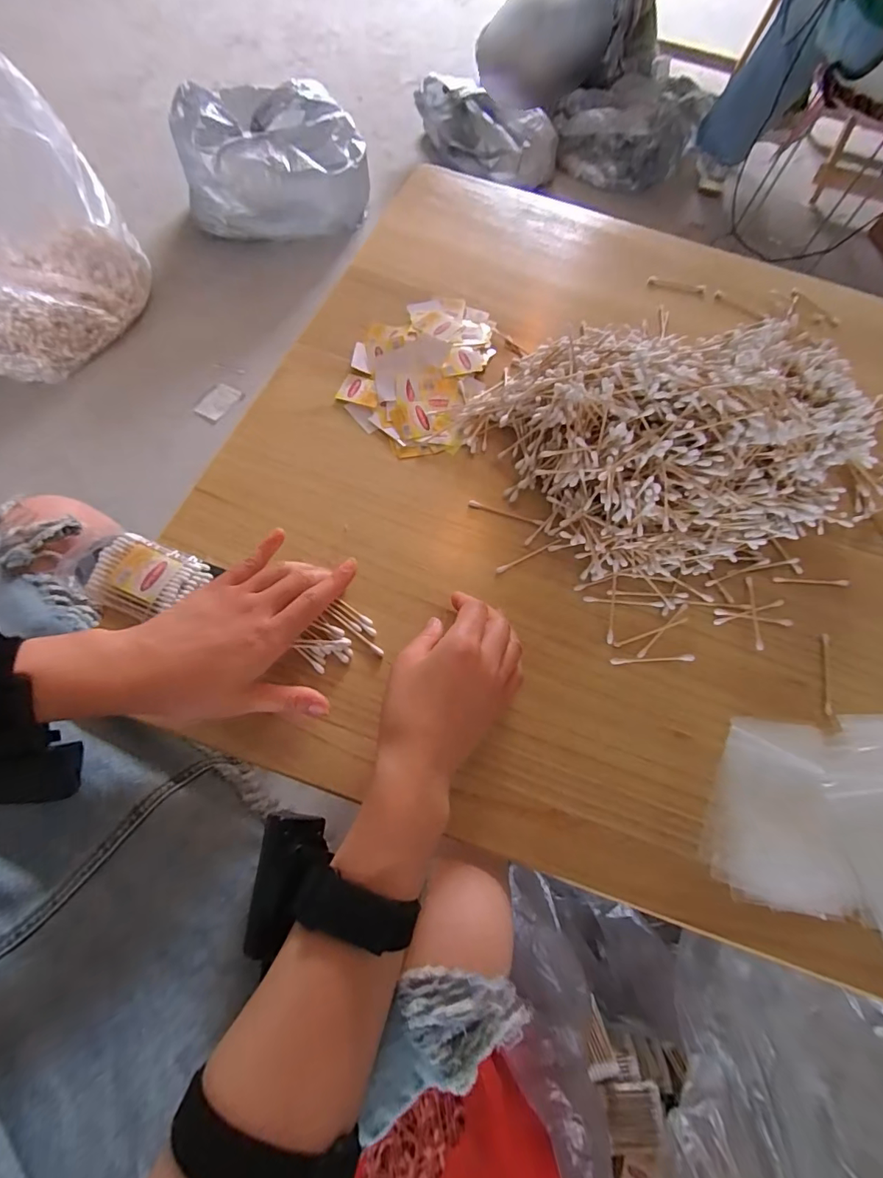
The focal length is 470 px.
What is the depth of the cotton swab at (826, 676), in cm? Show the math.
Endpoints: (823, 633), (828, 719)
Physical size: about 7.2 cm
Size in the image = sqrt((828 - 823)^2 + (719 - 633)^2) = 86 px
Distance from the camera = focal length * physical size / size in the image = 470 * 7.2 / 86 = 39.3 cm
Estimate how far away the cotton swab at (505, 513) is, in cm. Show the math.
Endpoints: (467, 503), (542, 523)
Physical size: about 7.0 cm
Size in the image = sqrt((542 - 467)^2 + (523 - 503)^2) = 78 px
Distance from the camera = focal length * physical size / size in the image = 470 * 7.0 / 78 = 42.2 cm
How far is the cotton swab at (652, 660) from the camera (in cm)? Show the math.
Endpoints: (610, 661), (695, 658)
Physical size: about 6.9 cm
Size in the image = sqrt((695 - 610)^2 + (661 - 658)^2) = 85 px
Distance from the camera = focal length * physical size / size in the image = 470 * 6.9 / 85 = 38.2 cm
